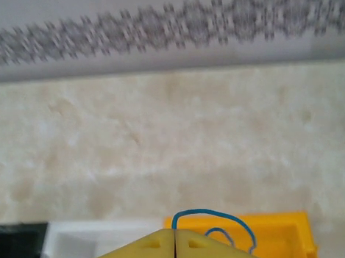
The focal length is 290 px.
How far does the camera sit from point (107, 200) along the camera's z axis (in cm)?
36.9

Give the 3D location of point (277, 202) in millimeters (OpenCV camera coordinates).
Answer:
(114, 80, 312)

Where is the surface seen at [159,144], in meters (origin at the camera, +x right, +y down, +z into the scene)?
(-0.017, 0.021, 0.388)

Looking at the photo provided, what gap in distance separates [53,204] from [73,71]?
0.754 feet

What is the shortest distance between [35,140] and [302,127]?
38.8cm

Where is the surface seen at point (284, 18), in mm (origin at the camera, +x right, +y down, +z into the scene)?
(134, -132, 348)

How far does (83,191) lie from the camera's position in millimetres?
385

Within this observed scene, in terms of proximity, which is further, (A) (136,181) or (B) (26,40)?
(B) (26,40)

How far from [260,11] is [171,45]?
0.426 feet

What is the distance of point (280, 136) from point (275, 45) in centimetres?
12.6

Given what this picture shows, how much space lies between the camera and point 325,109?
34.7cm

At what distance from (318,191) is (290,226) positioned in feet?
0.321

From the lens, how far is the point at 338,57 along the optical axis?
38.5 centimetres

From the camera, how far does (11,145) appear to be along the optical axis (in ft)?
1.524

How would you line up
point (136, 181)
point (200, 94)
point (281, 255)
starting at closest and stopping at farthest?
point (281, 255), point (136, 181), point (200, 94)

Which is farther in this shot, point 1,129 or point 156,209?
point 1,129

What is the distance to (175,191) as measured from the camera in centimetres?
35.0

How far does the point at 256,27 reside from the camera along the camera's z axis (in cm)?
36.6

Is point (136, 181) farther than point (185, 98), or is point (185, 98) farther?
point (185, 98)

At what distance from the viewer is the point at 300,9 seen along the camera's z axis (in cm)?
33.4

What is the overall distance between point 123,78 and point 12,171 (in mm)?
222

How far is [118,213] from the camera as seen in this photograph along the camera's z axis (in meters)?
0.357

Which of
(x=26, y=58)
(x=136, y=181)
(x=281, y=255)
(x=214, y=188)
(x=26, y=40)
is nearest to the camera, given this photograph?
(x=281, y=255)
